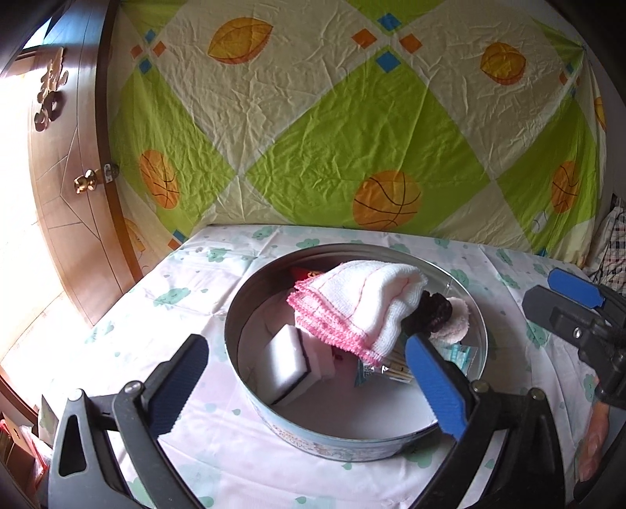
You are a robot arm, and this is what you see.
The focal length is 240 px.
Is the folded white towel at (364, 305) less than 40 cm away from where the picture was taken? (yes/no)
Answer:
yes
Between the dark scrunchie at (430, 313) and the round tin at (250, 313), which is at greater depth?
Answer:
the round tin
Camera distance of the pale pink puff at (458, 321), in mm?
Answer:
203 mm
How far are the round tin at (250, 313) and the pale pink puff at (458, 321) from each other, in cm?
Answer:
23.4 cm
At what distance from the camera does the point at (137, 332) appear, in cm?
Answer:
26.9 cm
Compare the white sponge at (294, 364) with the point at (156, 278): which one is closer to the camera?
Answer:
the white sponge at (294, 364)
